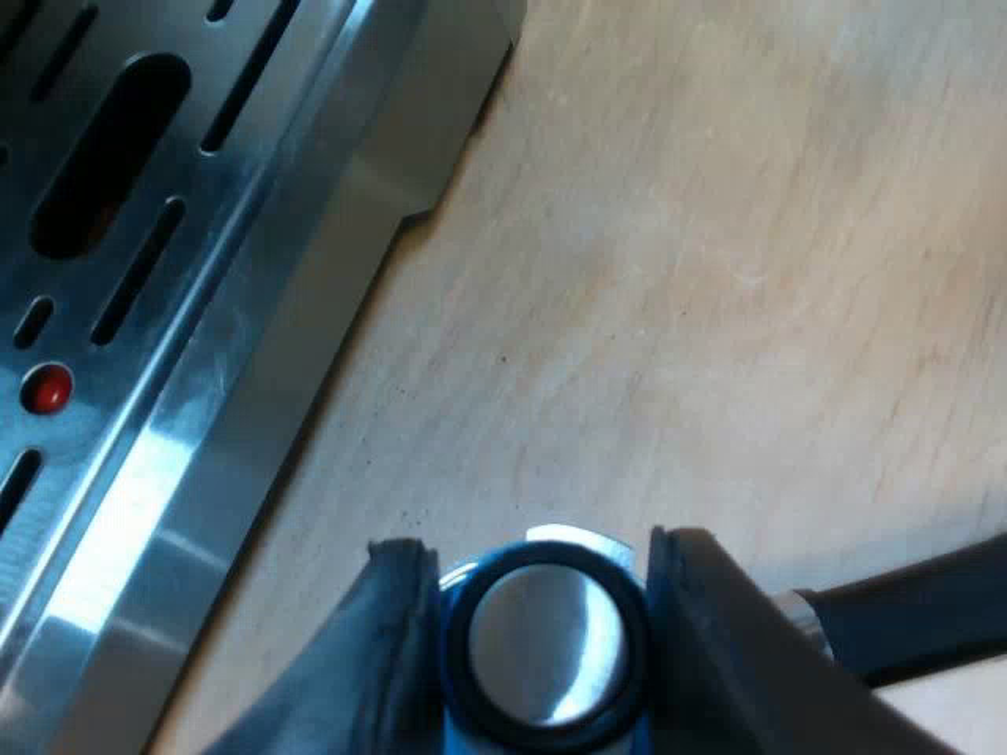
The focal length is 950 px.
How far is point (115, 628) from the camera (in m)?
0.181
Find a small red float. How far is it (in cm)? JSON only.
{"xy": [47, 389], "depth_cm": 19.0}
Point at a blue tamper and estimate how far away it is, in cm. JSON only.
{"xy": [542, 659], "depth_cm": 10.5}
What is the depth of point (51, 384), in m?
0.190
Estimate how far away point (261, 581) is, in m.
0.230
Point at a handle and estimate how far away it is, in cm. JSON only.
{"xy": [921, 609], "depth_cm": 18.6}
